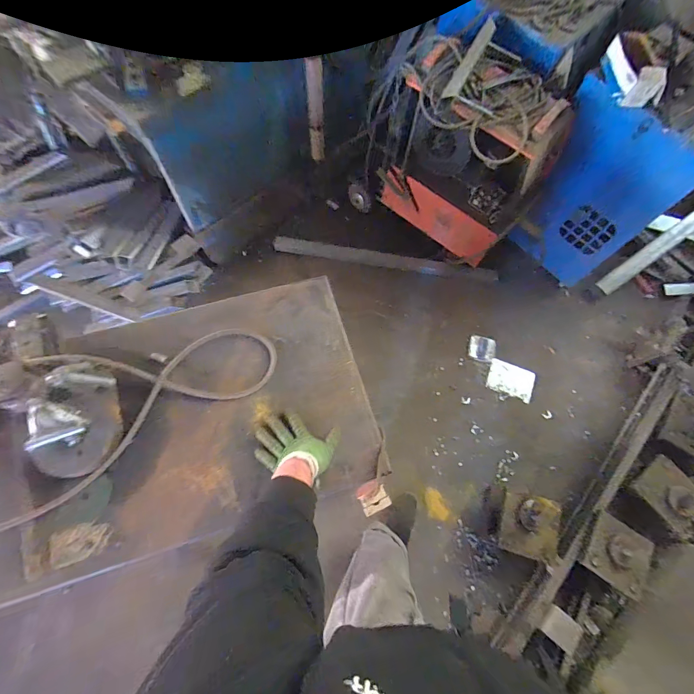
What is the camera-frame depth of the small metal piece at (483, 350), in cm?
157.7
